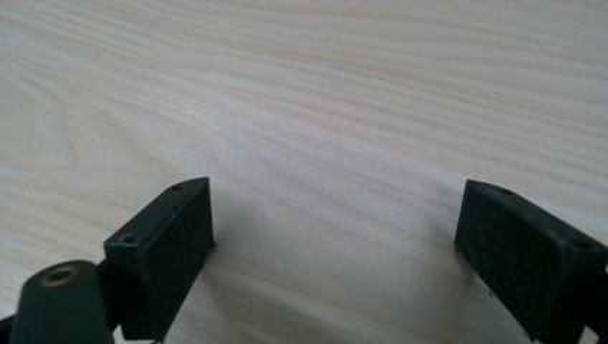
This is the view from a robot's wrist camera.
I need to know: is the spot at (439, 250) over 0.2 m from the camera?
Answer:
no
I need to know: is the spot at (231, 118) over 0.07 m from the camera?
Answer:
yes
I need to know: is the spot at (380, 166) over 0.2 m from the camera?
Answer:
no
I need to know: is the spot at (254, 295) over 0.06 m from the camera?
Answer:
yes
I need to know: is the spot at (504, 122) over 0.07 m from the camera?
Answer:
yes
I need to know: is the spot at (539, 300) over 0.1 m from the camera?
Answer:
no
